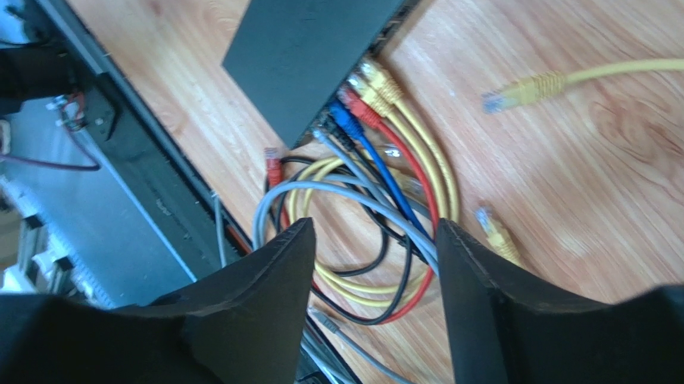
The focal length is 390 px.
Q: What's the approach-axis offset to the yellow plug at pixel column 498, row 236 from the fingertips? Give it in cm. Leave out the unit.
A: 6.2
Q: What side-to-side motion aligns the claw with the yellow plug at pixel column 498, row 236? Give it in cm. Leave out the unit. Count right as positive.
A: 8.8
